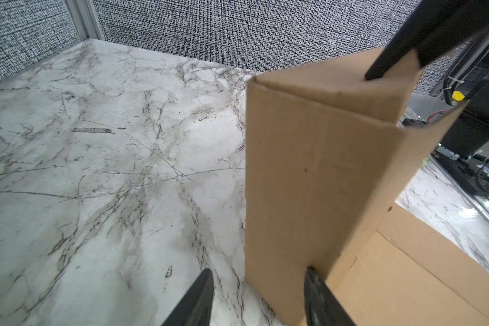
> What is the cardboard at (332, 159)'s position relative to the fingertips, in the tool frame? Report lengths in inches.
right: 1.0, up: 2.5 and back: 0.2
